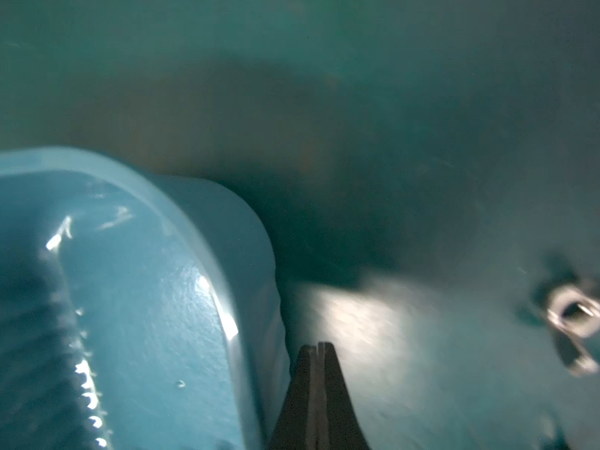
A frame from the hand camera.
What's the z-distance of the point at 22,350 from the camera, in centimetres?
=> 12.8
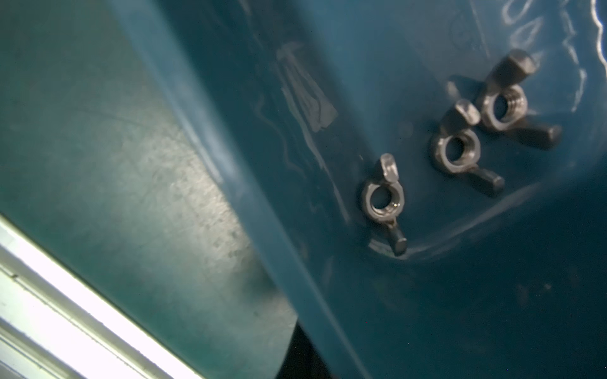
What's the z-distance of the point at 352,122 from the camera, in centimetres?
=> 9.3
